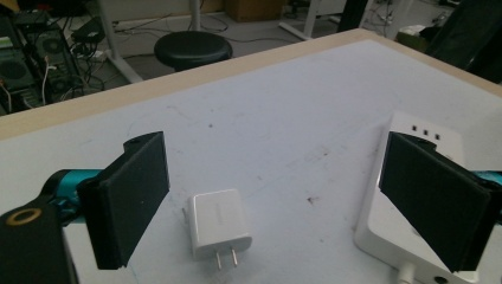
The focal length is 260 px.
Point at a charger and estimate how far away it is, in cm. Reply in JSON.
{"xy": [220, 233], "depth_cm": 20.1}
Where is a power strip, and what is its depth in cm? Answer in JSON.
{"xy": [387, 238], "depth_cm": 21.2}
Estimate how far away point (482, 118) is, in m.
0.42
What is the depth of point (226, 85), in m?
0.41
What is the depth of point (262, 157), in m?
0.30
